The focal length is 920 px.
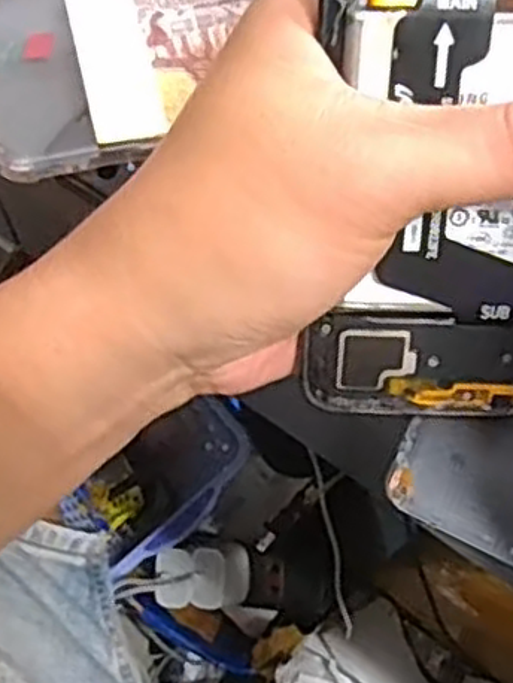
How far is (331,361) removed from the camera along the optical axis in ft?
0.838

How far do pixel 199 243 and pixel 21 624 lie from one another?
322 millimetres

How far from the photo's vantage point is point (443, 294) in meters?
0.246

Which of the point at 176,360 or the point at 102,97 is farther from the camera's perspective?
the point at 102,97

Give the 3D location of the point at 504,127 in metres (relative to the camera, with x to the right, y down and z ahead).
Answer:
(0.055, -0.048, 0.205)

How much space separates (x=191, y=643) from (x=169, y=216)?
58.4 cm

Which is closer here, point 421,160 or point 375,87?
point 421,160

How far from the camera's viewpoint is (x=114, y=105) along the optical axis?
0.286 metres

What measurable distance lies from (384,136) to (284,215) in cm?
2.8

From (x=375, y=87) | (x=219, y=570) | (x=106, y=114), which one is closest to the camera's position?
(x=375, y=87)

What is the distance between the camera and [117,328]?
222mm

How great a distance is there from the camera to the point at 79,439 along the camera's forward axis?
0.810 feet

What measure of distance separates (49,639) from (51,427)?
27.6 cm

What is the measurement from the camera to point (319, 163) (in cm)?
20.0

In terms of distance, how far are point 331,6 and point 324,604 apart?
57.6 centimetres

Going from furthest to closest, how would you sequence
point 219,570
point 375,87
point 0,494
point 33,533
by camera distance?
point 219,570 → point 33,533 → point 0,494 → point 375,87

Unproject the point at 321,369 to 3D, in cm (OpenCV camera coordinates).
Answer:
(1.8, 0.7, 25.7)

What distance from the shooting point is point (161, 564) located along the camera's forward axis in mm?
718

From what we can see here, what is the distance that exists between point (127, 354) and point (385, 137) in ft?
0.265

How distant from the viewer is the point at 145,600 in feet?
2.367

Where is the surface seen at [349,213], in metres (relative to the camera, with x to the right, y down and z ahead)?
(0.020, -0.028, 0.202)

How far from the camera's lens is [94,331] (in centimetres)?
22.3

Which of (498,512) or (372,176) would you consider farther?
(498,512)
